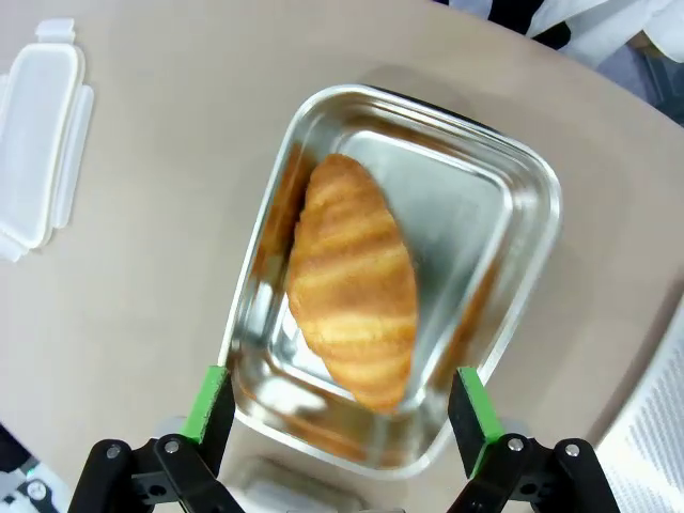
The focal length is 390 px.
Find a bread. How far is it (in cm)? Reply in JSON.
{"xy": [353, 282], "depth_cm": 18.3}
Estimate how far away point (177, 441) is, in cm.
8.9
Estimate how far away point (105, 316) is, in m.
0.278
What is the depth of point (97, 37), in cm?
23.0
